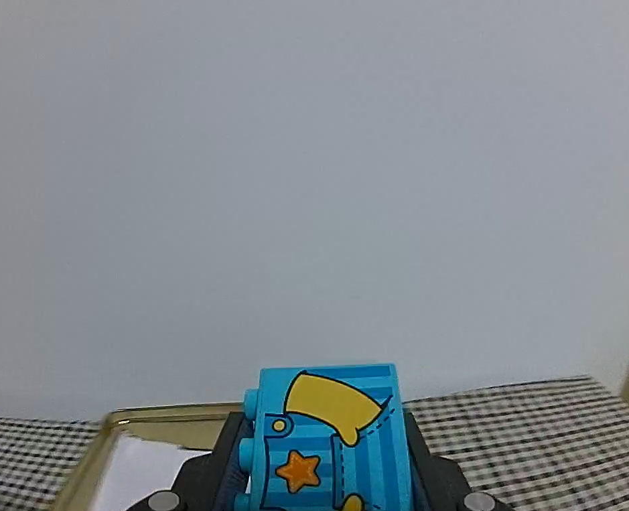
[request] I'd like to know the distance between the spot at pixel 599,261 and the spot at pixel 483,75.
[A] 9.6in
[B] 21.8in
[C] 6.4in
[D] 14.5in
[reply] [A]
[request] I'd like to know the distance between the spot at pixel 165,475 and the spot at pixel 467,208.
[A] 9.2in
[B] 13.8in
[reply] [B]
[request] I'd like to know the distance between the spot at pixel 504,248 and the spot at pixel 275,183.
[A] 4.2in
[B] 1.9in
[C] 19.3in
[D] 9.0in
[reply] [D]
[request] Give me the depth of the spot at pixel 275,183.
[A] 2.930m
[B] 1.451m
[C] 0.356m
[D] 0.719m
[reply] [C]
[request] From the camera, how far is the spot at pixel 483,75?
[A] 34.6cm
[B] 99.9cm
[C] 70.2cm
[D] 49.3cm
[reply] [A]
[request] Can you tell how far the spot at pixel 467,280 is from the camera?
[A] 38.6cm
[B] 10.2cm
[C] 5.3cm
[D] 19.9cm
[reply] [A]
